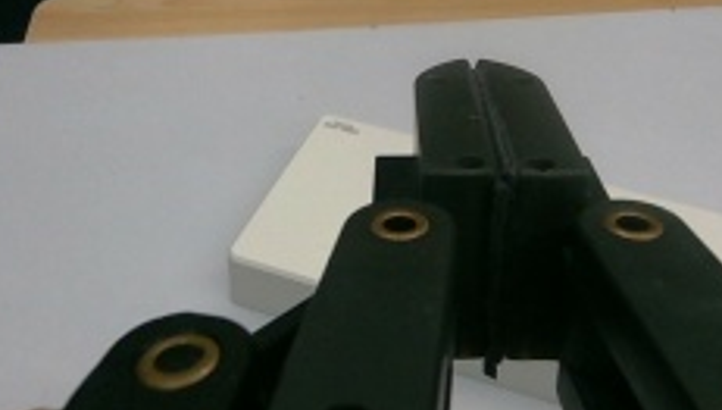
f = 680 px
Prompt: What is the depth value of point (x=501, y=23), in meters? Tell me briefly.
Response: From the lens, point (x=501, y=23) is about 0.415m away.

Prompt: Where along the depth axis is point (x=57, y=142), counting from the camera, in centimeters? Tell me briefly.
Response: Measured from the camera, point (x=57, y=142) is 31.4cm away.

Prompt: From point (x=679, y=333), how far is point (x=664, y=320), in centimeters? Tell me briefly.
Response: Point (x=679, y=333) and point (x=664, y=320) are 0.2cm apart.

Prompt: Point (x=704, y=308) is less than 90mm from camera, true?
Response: yes

